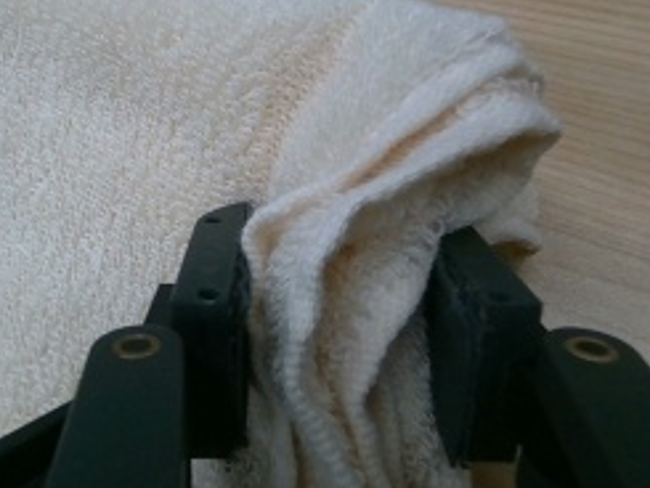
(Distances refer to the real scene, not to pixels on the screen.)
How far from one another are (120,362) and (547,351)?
0.05 m

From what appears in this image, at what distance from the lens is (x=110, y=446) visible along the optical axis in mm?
52

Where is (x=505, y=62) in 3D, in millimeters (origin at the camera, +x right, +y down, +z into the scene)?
(25, -26, 82)

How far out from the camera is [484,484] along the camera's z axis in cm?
8.8

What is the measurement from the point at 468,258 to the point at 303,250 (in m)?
0.02

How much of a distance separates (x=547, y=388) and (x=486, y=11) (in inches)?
4.17

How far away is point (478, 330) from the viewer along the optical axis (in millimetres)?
71

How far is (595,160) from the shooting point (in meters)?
0.12

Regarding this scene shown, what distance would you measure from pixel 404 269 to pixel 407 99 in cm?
2.4

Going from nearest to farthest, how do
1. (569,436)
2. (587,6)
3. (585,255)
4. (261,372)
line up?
(569,436) < (261,372) < (585,255) < (587,6)

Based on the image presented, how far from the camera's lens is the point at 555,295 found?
4.45 inches

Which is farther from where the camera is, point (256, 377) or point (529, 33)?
point (529, 33)

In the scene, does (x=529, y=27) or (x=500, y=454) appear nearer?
(x=500, y=454)

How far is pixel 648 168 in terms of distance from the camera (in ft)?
0.39

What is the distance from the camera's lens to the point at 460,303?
0.245 feet

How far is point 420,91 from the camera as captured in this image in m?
0.08

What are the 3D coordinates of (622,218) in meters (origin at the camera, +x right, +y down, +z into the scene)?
(0.057, -0.005, 0.116)

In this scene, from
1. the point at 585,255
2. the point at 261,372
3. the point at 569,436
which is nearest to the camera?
the point at 569,436

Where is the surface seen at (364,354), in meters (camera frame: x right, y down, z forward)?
(0.005, 0.015, 0.080)

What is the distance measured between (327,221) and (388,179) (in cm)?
1.0

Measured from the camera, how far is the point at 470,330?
72mm
